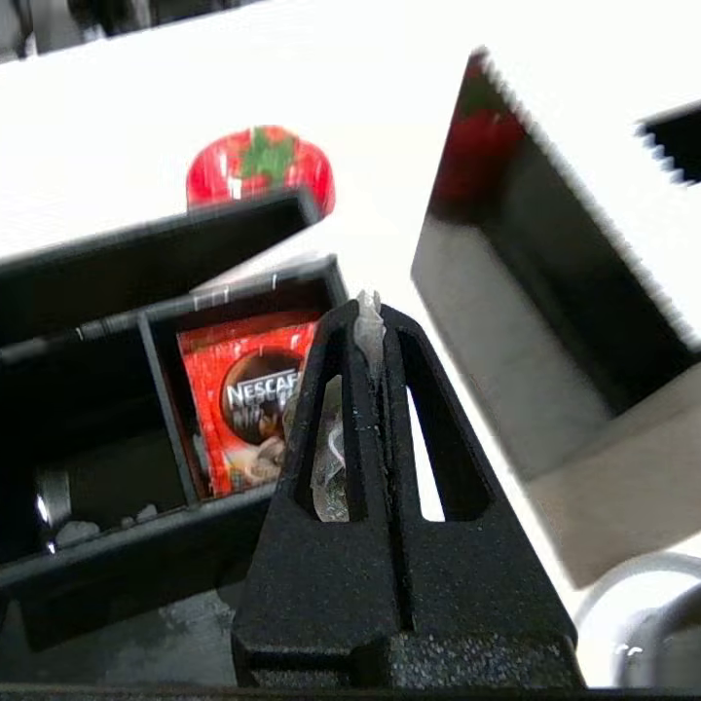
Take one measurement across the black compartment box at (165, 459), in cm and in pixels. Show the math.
Actual size: about 16.2 cm
Endpoints: (107, 233), (200, 590)
Apparent size = sqrt((200 - 107)^2 + (590 - 233)^2) = 369 px
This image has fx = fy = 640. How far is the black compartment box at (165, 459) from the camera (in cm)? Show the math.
Depth = focal length * actual size / apparent size = 640 * 16.2 / 369 = 28.1 cm
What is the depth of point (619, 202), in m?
0.197
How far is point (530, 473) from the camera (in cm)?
30.2
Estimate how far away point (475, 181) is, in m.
0.253
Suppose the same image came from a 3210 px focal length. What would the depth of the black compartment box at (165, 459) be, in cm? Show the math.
Depth = focal length * actual size / apparent size = 3210 * 16.2 / 369 = 140.9 cm
